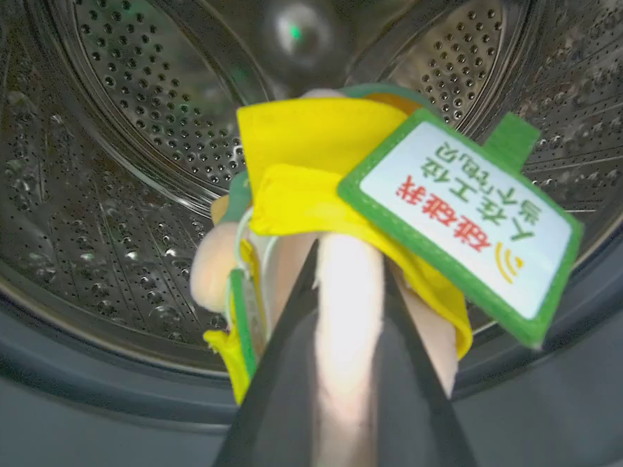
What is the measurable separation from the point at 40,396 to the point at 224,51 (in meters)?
0.334

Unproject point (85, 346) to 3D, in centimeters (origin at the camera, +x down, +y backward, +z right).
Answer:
(5.9, -19.1, -11.7)

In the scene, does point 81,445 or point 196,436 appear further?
point 196,436

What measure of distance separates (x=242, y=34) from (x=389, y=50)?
15.9 centimetres

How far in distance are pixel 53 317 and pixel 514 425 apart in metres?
0.234

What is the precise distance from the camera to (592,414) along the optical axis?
0.429 ft

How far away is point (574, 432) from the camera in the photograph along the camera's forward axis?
133 mm

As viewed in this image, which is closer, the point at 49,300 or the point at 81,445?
the point at 81,445

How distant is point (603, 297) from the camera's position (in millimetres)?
146

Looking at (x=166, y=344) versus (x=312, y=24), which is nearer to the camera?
(x=166, y=344)

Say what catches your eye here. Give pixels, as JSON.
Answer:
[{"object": "green-and-white tag", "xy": [466, 219]}, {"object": "perforated steel drum", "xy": [138, 121]}]

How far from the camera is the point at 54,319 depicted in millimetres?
185

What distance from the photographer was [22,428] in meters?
0.148

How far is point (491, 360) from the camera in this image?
182mm

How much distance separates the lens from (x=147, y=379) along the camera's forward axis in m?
0.199

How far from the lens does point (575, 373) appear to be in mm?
145

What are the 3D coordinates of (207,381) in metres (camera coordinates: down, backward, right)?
(0.089, -0.215, -0.062)
